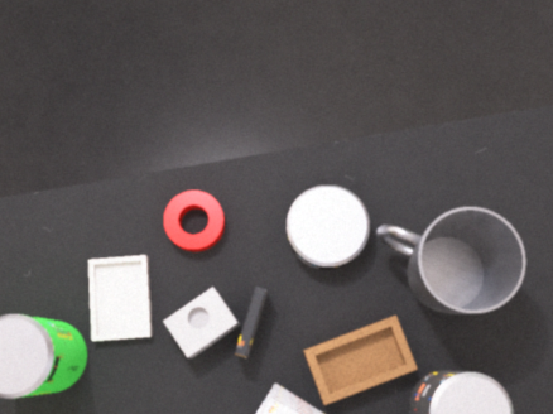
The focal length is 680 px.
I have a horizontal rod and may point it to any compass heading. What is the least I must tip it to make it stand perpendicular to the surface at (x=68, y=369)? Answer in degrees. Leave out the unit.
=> 0
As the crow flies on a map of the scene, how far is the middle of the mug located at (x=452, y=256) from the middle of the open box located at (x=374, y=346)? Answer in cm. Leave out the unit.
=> 13.0
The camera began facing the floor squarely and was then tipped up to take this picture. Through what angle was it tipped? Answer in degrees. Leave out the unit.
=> 13
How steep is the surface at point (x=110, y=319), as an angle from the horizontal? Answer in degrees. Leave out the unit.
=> 0
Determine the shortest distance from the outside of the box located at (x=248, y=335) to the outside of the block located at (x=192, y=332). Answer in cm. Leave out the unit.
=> 0.7
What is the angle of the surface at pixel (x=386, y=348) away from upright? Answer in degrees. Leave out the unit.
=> 90
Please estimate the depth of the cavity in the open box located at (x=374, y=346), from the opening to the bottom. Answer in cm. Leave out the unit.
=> 1.5
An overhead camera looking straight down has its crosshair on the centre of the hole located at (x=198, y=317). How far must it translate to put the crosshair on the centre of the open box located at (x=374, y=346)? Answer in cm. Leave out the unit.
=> 16.8
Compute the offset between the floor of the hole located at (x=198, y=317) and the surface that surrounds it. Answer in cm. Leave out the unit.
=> 0.9
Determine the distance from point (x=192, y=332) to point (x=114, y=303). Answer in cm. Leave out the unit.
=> 9.7
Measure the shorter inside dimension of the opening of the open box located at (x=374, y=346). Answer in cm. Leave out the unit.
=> 4.1
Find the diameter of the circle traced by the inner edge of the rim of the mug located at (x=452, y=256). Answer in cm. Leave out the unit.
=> 9.3
